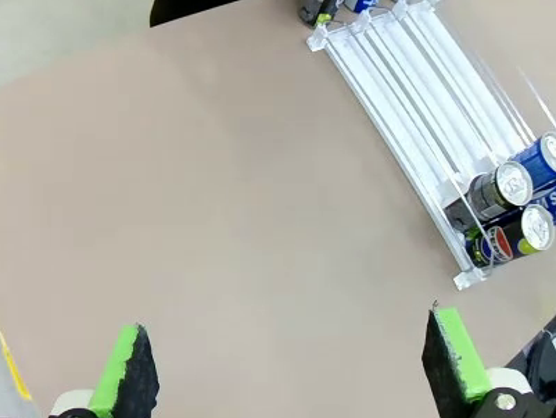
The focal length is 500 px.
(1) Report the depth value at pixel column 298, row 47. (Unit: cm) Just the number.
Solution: 64.0
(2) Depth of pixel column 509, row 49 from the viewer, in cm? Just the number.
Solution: 76.2
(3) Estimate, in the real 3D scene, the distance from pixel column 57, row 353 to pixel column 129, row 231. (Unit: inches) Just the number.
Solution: 5.9
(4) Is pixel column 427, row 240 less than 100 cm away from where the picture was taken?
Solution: yes
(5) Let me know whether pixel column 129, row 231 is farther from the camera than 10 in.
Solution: yes
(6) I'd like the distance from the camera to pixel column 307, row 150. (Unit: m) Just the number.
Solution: 0.600
